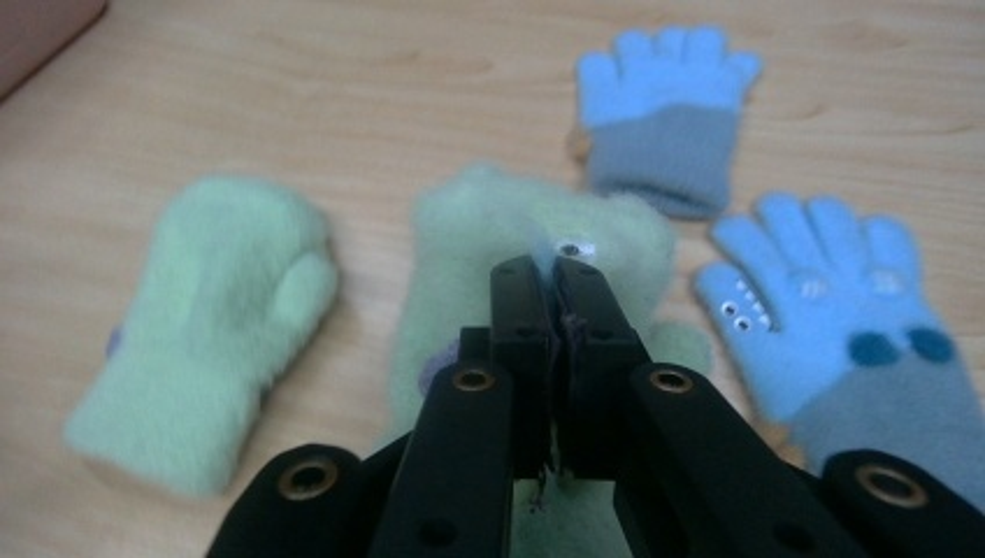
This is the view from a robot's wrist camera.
Input: If the plain green mitten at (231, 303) started tipping sideways toward the fluffy blue knitted glove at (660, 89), which side of the plain green mitten, right or left as the camera sees it, would need a brace?
a) left
b) right
Output: b
Input: Suppose the plain green mitten is pushed on its right side, camera view. Does it slide toward the fluffy blue knitted glove?
a) no
b) yes
Output: a
